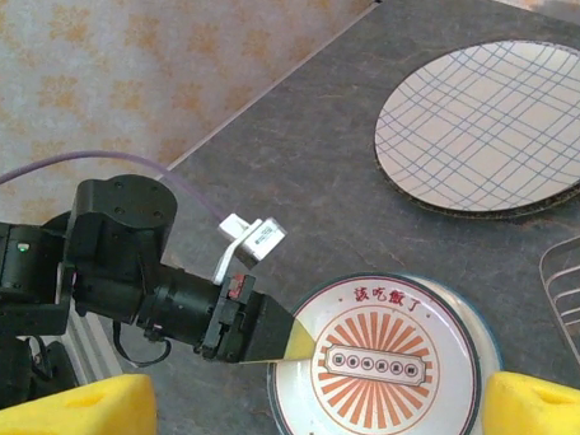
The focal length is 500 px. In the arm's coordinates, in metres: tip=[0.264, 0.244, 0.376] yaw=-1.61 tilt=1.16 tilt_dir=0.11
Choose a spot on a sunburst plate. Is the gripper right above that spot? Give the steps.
Sunburst plate: at (383, 382)
Going straight down, the gripper lands: below the image
Gap right in the image ~ -0.057 m
Gap up in the image ~ 0.127 m
Image right, in the arm's axes = (cos(yaw), sin(yaw)) = (cos(-1.61), sin(-1.61)) = (-0.039, -0.999)
Image up, in the arm's axes = (-sin(yaw), cos(yaw)) = (0.999, -0.039)
Move = gap right * image right + gap up * image up = -0.057 * (-0.039, -0.999) + 0.127 * (0.999, -0.039) = (0.129, 0.052) m
Goal = tip + move = (0.264, 0.244) + (0.129, 0.052) = (0.393, 0.296) m
Length of the move = sqrt(0.129**2 + 0.052**2) = 0.139 m
Lined up (within 0.02 m)? 0.139 >= 0.02, so no
